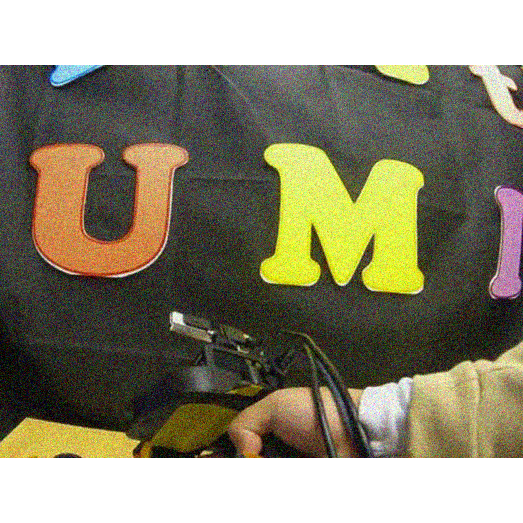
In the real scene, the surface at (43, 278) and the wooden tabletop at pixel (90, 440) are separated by 36 cm, point to point.
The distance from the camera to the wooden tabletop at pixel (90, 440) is 55 cm.
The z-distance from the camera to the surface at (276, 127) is 68 cm.
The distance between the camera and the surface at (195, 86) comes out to 68 cm.
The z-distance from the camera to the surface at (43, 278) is 60 cm.
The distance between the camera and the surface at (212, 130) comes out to 68 cm.
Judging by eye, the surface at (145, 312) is 63 cm from the camera.
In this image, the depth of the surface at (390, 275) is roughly 70 cm.
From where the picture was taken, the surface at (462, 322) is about 73 cm away.
